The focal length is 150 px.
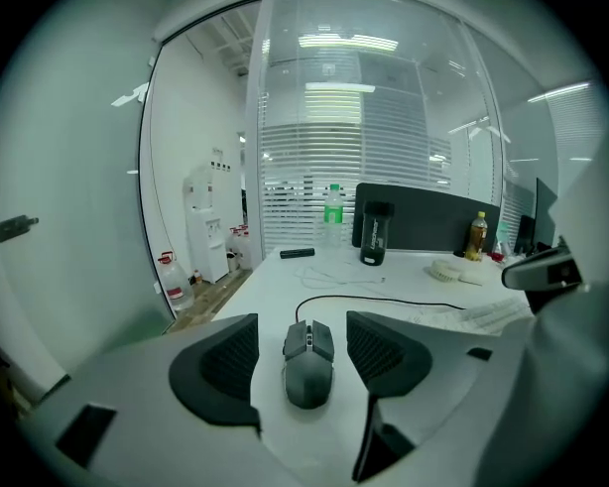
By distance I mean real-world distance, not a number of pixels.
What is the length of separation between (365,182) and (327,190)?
151mm

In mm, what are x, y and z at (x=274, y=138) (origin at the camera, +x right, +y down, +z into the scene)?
(-119, -418, 516)

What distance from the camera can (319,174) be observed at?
1.776ft

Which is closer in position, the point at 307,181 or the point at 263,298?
the point at 263,298

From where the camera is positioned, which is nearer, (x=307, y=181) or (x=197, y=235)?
(x=307, y=181)

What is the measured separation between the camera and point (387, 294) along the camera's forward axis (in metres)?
0.304

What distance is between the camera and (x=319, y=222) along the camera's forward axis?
0.590m

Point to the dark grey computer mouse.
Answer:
(308, 363)

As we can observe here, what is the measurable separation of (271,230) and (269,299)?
0.373 meters

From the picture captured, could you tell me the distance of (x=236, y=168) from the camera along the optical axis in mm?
2270

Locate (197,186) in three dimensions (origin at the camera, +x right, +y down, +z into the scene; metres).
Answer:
(-1.128, -0.600, 1.332)

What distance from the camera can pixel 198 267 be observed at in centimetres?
154.3

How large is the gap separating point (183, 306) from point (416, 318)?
5.378 ft

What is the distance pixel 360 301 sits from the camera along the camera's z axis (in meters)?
0.286

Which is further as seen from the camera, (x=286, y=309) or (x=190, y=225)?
(x=190, y=225)

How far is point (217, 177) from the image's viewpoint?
183.6 centimetres

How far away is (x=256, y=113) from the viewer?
1.500 ft

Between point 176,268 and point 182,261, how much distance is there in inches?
12.69
